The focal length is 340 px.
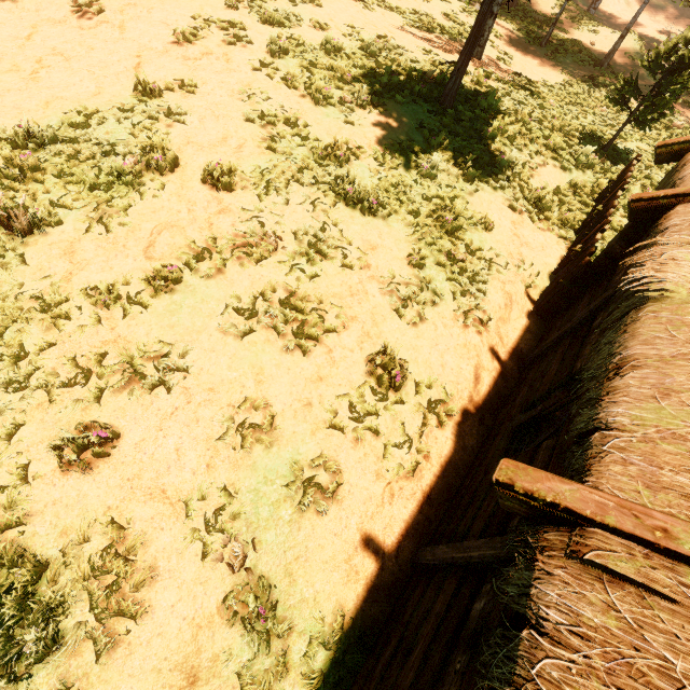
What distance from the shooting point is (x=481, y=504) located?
161 inches

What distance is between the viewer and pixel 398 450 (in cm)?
511

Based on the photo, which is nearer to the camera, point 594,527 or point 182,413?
point 594,527

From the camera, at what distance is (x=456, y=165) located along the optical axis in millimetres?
8680

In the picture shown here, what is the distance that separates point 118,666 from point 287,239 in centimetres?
588

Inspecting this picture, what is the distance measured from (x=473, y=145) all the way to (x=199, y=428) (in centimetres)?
952

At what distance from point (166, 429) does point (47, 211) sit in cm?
429

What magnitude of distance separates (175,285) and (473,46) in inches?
358

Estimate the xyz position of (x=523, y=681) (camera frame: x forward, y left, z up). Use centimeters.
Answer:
(138, -72, -135)

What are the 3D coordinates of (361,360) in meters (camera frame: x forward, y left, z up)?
(5.54, -0.27, -0.25)

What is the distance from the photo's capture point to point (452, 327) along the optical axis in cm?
641

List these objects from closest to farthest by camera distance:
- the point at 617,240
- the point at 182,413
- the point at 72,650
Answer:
the point at 72,650 < the point at 182,413 < the point at 617,240

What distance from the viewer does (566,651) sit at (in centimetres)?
137

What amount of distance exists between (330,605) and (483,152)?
10.5 meters

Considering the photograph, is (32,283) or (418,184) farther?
(418,184)

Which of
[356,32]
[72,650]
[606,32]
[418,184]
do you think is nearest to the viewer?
[72,650]

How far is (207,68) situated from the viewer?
860 centimetres

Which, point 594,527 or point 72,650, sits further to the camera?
point 72,650

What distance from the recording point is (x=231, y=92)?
8.20 m

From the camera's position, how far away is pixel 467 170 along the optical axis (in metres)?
8.68

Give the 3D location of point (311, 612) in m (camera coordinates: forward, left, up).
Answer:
(4.01, 0.39, -3.12)

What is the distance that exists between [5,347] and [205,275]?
104 inches

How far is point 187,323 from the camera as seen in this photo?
16.8ft
